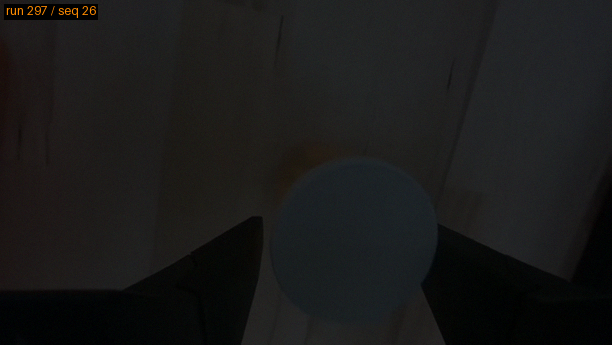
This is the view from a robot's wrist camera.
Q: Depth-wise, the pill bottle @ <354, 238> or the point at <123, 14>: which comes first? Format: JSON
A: {"estimate": "pill bottle @ <354, 238>"}
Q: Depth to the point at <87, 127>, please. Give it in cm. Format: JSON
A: {"estimate_cm": 12.5}
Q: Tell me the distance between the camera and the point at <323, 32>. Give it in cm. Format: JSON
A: {"estimate_cm": 12.9}
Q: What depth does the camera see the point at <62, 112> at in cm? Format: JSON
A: {"estimate_cm": 12.3}
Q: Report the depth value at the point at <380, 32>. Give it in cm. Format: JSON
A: {"estimate_cm": 13.3}
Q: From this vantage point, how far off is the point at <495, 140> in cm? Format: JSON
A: {"estimate_cm": 15.1}
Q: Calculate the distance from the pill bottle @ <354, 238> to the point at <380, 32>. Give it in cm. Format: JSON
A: {"estimate_cm": 9.5}
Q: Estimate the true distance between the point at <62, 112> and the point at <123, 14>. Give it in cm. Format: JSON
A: {"estimate_cm": 4.6}
